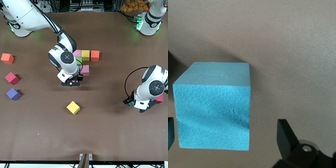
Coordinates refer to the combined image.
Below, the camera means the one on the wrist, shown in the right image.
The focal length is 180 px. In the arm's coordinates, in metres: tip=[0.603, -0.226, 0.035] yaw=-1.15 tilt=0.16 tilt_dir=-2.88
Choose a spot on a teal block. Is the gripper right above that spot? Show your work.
Teal block: pixel (213, 107)
Where the gripper would land: (226, 127)
Offset right in the picture ≈ -0.007 m
Offset up in the picture ≈ 0.033 m
Picture right, in the arm's axes = (cos(yaw), sin(yaw)) = (cos(-1.15), sin(-1.15)) = (0.408, -0.913)
Picture up, in the arm's axes = (-sin(yaw), cos(yaw)) = (0.913, 0.408)
Move = offset right × picture right + offset up × picture up = -0.007 × (0.408, -0.913) + 0.033 × (0.913, 0.408) = (0.027, 0.020) m
New position = tip + move = (0.603, -0.226) + (0.027, 0.020) = (0.630, -0.206) m
Distance to move = √(0.027² + 0.020²) = 0.034 m
Lined up (within 0.02 m)? 0.034 ≥ 0.02, so no
